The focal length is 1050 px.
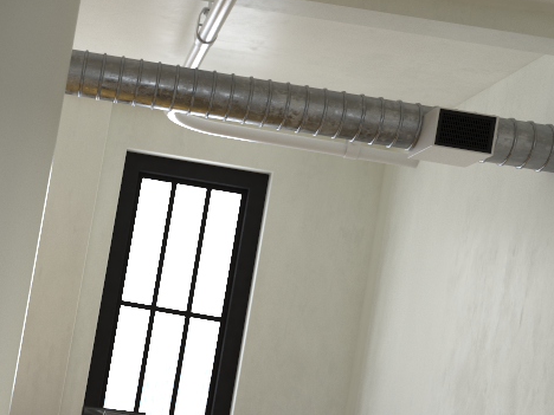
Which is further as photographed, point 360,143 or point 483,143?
point 360,143

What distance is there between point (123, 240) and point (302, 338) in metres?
2.18

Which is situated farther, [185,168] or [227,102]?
[185,168]

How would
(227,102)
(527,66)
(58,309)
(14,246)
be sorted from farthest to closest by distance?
(58,309), (527,66), (227,102), (14,246)

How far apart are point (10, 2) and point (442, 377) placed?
567cm

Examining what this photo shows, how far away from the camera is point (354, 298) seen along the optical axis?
11.8m

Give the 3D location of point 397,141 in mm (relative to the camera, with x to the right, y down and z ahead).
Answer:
(787, -445, 7807)

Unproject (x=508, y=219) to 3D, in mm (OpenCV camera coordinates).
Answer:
(1676, 112, 8675)

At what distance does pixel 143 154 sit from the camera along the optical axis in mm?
11701

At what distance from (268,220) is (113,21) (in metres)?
3.52

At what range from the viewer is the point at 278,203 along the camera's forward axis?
38.6 feet

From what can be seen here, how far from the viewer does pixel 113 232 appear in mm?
11512

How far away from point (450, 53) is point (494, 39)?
2.84 ft

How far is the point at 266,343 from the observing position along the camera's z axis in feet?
37.8

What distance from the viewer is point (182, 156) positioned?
38.1 feet

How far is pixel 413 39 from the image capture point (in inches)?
341

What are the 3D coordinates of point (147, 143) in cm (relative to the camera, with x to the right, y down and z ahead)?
(-138, -70, 1154)

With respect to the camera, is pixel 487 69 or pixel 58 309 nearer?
pixel 487 69

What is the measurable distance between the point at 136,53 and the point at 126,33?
55 centimetres

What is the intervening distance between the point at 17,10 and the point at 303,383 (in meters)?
7.49

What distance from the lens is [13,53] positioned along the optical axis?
186 inches

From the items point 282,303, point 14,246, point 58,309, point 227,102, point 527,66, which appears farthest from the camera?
point 282,303

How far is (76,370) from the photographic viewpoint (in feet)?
36.2
